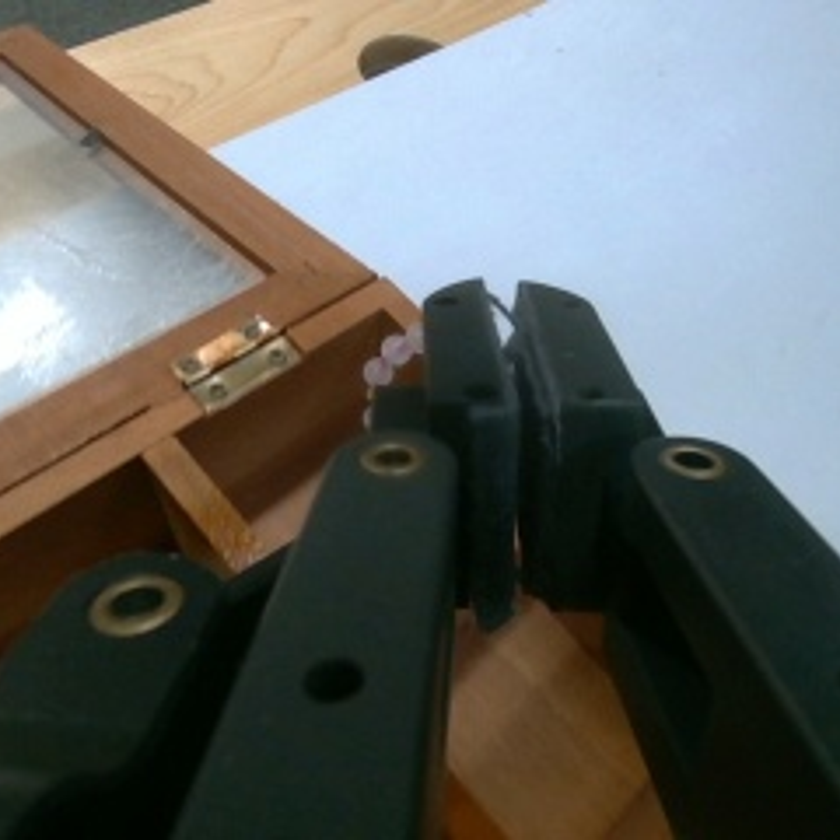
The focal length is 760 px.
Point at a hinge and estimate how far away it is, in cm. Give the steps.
Location: (250, 355)
Edges: (189, 390), (283, 336)
Span in pixels = sqrt((283 - 189)**2 + (390 - 336)**2) = 108 px
Physical span ~ 2.4 cm
Distance = focal length * physical span / span in pixels = 760 * 2.4 / 108 = 16.9 cm
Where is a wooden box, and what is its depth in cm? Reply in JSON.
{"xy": [162, 453], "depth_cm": 15.0}
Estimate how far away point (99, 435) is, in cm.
15.2
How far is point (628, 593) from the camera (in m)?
0.086
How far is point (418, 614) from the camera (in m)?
0.060
